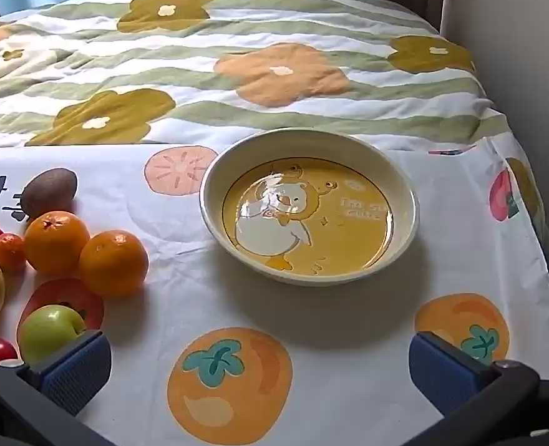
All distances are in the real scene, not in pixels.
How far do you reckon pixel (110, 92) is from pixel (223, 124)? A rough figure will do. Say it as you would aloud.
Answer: twenty-seven centimetres
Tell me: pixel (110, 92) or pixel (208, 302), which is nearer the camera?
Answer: pixel (208, 302)
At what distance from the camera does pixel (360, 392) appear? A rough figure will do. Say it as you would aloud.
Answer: thirty-two centimetres
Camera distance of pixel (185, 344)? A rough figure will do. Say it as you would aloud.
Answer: thirty-five centimetres
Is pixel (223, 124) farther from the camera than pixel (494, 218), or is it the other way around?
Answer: pixel (223, 124)
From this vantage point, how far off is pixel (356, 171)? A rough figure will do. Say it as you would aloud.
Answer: forty-eight centimetres
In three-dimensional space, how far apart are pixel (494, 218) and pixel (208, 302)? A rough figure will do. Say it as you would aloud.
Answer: thirty centimetres
